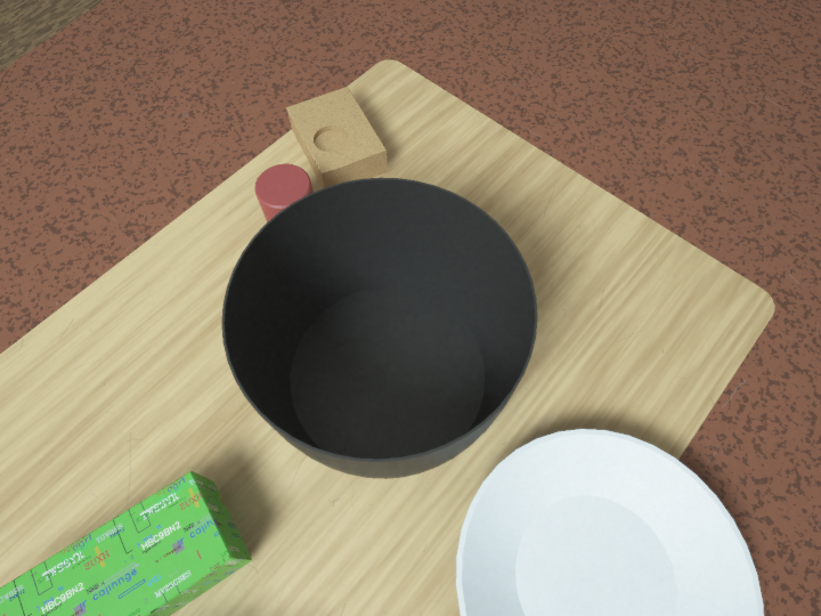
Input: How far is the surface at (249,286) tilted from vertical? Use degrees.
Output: 1 degree
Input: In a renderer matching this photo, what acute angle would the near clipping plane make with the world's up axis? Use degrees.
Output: 64 degrees
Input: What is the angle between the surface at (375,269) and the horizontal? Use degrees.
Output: 78 degrees
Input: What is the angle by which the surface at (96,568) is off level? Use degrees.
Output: 0 degrees
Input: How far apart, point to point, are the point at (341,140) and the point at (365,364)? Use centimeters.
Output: 18.2cm
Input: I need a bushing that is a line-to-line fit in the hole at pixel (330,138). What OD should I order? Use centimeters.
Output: 2.7cm
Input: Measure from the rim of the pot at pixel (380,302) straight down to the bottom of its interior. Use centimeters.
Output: 10.5cm
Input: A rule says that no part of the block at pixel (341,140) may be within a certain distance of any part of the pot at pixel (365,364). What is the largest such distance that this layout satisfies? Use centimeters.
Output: 8.4cm
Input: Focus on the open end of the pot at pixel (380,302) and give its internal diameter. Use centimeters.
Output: 15.2cm
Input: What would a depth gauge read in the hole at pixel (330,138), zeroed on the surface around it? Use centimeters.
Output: 0.5cm
